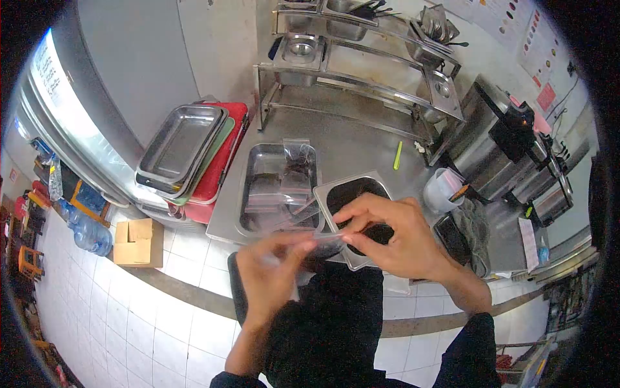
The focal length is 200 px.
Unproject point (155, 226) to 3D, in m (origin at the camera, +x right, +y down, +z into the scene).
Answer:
(-1.086, 0.188, 1.156)

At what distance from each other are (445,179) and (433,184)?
0.044 metres

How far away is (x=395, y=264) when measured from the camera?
182 mm

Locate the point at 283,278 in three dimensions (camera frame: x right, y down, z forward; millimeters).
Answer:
(-22, 88, 212)

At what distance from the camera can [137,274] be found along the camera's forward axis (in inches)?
44.82

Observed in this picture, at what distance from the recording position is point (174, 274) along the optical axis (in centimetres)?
113.0

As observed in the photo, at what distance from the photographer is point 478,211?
0.497 m

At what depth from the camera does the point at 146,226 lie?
41.65 inches

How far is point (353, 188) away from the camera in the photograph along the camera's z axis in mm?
404

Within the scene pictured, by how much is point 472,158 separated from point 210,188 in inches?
33.22

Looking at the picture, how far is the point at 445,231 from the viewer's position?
0.461 meters

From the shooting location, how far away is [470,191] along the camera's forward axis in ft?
1.740

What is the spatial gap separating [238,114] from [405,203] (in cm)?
56.6

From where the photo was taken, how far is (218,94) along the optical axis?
702 millimetres

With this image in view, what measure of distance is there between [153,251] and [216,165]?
3.962 ft

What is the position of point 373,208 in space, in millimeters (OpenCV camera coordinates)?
(67, 7, 180)

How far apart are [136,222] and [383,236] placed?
152.7 cm
